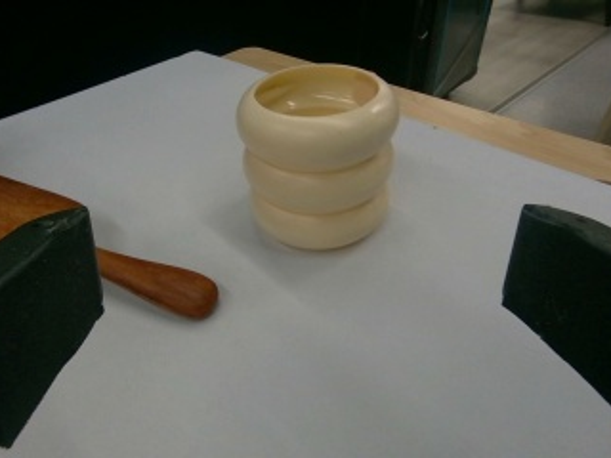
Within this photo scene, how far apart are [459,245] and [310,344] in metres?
0.130

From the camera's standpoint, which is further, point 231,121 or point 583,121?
point 583,121

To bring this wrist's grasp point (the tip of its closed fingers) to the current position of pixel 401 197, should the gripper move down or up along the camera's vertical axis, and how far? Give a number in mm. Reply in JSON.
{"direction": "up", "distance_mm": 32}

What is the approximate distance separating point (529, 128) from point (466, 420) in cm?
35.0

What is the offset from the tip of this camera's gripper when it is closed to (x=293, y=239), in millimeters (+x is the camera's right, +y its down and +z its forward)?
(-9, 1, 170)

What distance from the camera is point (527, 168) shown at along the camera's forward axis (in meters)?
0.362

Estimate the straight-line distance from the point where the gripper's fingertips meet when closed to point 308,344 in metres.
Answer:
0.139

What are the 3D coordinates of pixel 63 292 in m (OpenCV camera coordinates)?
(-0.045, 0.012, 0.073)

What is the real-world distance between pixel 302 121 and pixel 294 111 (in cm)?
6.3

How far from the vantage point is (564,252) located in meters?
0.079

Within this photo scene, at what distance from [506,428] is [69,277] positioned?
207 millimetres

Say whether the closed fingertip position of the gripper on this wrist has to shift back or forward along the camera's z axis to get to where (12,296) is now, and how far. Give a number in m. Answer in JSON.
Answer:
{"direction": "back", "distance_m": 0.053}

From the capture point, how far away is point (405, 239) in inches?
11.87

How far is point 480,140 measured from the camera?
43.5cm

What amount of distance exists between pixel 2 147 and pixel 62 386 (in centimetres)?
32.6

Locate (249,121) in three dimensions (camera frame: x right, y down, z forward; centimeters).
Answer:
(-3.4, -6.5, 24.8)

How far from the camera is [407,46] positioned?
1.494 metres

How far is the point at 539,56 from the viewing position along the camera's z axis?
2.400 metres

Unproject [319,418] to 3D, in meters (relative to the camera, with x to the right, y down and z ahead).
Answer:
(0.007, 0.094, 0.206)

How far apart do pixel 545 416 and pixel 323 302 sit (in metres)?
0.124

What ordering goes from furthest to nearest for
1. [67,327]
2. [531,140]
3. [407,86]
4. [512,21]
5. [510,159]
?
1. [512,21]
2. [407,86]
3. [531,140]
4. [510,159]
5. [67,327]

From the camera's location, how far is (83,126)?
45.0cm

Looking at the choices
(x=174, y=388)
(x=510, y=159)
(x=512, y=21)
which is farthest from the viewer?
(x=512, y=21)

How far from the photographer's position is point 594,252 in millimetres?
73

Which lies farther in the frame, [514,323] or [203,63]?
[203,63]

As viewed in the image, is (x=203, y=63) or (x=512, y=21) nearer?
(x=203, y=63)

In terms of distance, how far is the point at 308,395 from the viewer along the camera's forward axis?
21.5 centimetres
